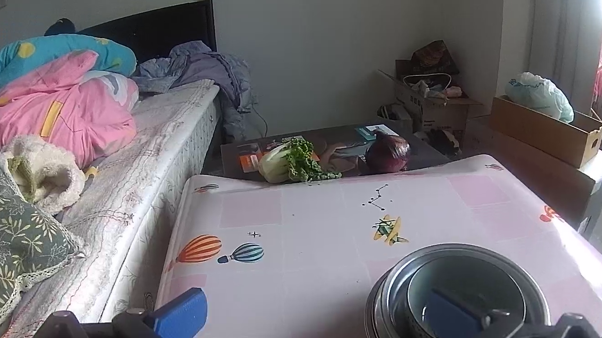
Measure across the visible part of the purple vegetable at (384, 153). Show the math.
Real size ≈ 8.8 cm
Edge pixels: (368, 149), (407, 160)
Size in the image = √((407 - 368)² + (160 - 149)²) = 41 px
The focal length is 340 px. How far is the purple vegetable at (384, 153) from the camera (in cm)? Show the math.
Distance = focal length × real size / size in the image = 340 × 8.8 / 41 = 73.0 cm
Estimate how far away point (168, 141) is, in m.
0.770
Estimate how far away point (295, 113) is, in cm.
194.7
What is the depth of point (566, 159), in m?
0.860
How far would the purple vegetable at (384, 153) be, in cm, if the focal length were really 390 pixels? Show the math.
Distance = focal length × real size / size in the image = 390 × 8.8 / 41 = 83.7 cm
